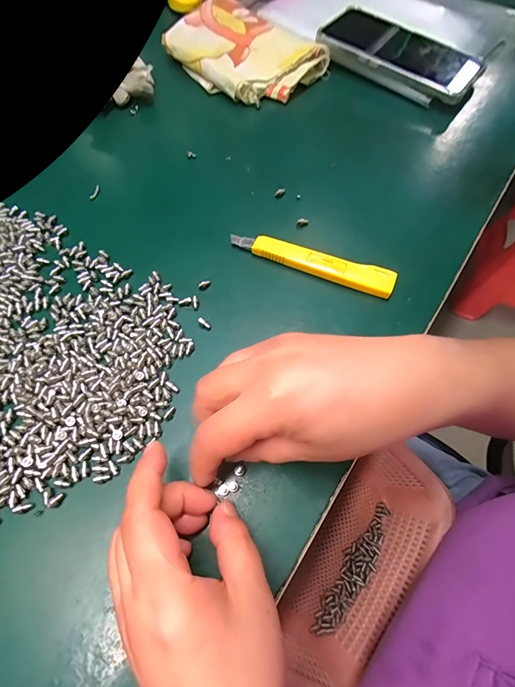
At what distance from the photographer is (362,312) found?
264 millimetres

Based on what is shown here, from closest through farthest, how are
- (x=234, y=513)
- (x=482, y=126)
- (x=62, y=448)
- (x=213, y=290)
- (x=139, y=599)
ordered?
(x=139, y=599), (x=234, y=513), (x=62, y=448), (x=213, y=290), (x=482, y=126)

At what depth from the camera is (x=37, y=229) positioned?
0.301 m

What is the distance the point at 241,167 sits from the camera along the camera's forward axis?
341 millimetres

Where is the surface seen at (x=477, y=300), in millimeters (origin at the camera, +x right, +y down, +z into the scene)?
(679, -127, 1098)

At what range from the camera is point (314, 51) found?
15.15 inches

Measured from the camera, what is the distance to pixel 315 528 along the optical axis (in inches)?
7.87

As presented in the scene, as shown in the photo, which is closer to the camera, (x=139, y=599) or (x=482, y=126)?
(x=139, y=599)

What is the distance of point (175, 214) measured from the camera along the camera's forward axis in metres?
0.315

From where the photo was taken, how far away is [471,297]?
1.104 metres

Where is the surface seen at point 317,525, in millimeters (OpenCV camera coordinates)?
(35, 109, 201)

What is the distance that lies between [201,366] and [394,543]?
0.965ft

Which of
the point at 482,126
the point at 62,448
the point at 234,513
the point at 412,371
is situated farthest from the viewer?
the point at 482,126

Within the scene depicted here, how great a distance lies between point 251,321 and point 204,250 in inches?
3.16

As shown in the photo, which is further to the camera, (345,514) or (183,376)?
(345,514)

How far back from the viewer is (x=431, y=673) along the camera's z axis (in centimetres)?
17.5

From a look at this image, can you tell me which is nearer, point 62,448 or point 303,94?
point 62,448

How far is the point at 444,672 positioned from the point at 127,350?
26.2 cm

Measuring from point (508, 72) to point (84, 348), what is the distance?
1.743 ft

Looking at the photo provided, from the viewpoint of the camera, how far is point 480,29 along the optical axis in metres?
0.425

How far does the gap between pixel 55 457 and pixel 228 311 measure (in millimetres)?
153

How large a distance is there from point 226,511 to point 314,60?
450 mm

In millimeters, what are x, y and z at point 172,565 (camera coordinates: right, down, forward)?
(-36, 94, 140)
